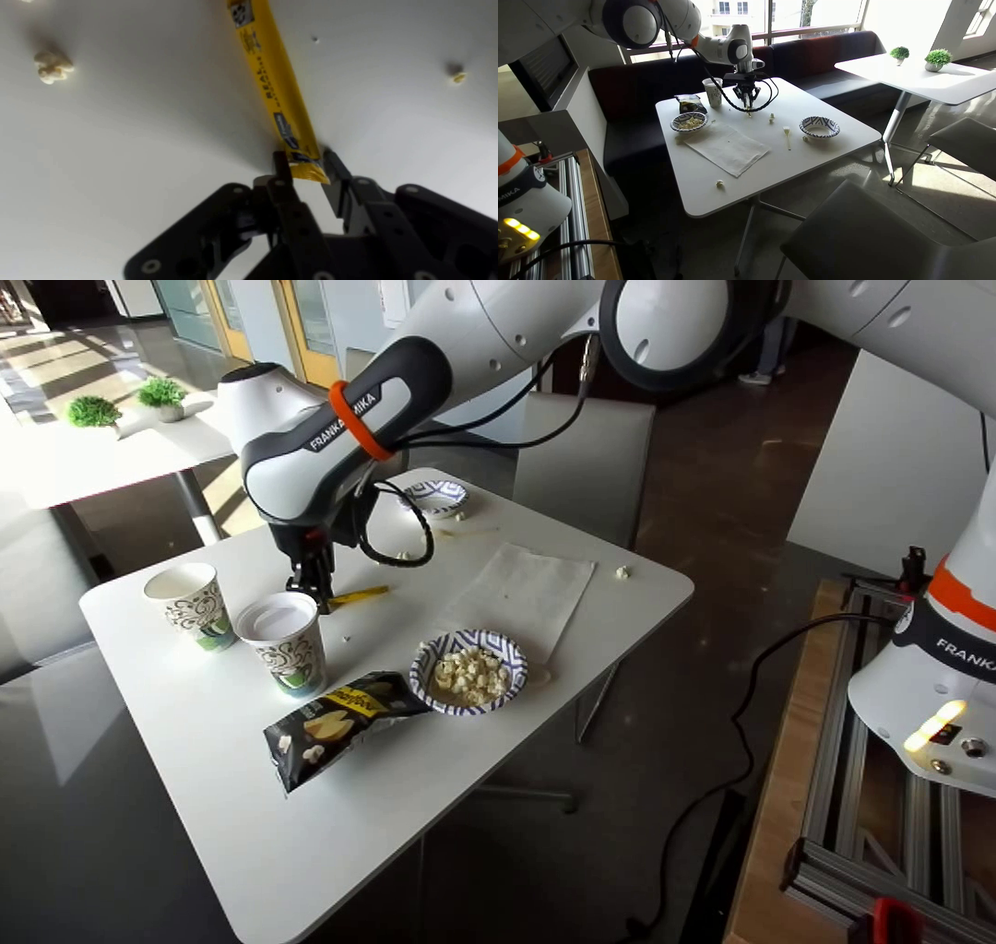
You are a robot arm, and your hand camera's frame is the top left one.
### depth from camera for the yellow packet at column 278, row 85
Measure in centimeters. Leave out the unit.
13.7

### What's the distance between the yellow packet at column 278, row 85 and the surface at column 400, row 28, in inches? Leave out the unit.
2.6

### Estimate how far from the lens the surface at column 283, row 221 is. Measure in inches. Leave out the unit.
3.7

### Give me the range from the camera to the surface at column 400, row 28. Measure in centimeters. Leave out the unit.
14.0

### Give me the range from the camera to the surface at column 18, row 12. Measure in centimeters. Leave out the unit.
14.8

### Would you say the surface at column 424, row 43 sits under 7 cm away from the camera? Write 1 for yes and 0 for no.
0

